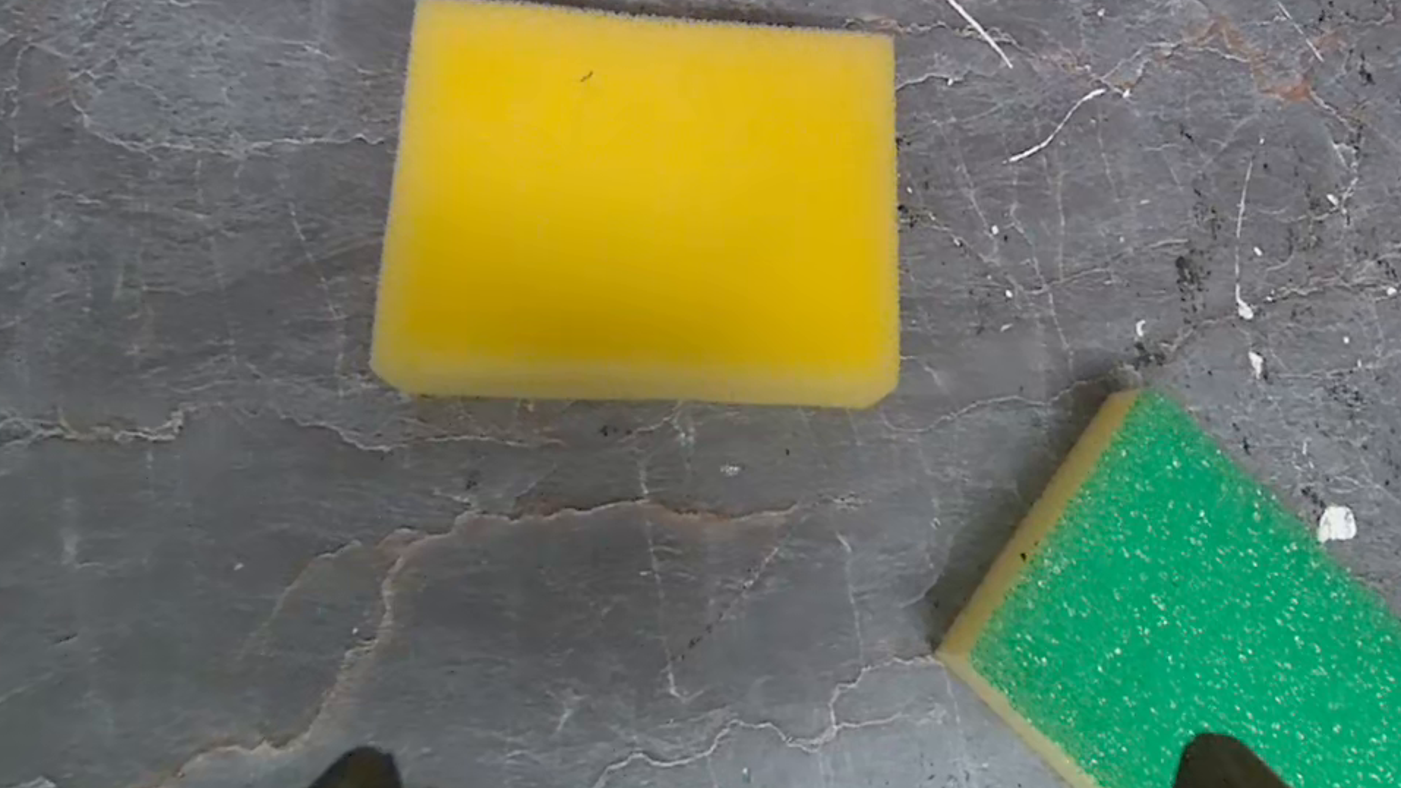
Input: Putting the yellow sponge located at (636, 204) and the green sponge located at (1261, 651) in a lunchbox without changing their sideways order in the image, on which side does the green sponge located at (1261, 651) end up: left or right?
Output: right
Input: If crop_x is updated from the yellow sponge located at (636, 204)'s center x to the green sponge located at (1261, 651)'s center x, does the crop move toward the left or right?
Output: right
